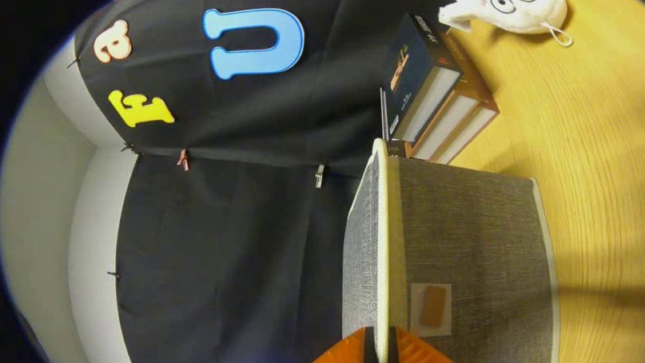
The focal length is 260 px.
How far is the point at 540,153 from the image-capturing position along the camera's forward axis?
8.04 inches

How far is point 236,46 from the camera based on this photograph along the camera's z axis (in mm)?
695

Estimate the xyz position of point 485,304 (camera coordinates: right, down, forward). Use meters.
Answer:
(0.109, 0.094, 0.134)

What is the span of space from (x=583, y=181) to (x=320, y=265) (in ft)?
3.38

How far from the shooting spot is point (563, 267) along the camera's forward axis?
14.6cm

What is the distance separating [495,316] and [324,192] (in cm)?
107.5

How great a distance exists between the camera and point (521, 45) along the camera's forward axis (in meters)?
0.23

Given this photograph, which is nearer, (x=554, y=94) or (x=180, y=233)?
(x=554, y=94)

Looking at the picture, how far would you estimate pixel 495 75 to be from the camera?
29.3 centimetres

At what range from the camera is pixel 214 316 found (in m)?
0.98

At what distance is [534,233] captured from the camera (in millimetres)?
167

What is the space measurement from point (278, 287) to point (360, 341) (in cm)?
102.7

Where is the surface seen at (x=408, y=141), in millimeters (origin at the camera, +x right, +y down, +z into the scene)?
(139, -79, 418)

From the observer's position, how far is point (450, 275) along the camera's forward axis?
5.71 inches

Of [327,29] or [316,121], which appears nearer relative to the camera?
[327,29]

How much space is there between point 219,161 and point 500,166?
128.4cm

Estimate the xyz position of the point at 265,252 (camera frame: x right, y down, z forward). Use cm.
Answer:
(-25.8, 34.0, 109.4)

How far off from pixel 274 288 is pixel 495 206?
1041mm

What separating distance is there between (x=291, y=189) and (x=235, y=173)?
1.031 feet

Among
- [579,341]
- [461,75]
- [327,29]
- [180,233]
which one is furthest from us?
[180,233]

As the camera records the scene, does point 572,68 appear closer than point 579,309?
No

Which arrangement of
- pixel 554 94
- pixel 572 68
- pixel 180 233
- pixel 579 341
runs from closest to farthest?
pixel 579 341 < pixel 572 68 < pixel 554 94 < pixel 180 233

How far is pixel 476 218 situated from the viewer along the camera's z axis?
0.17 metres
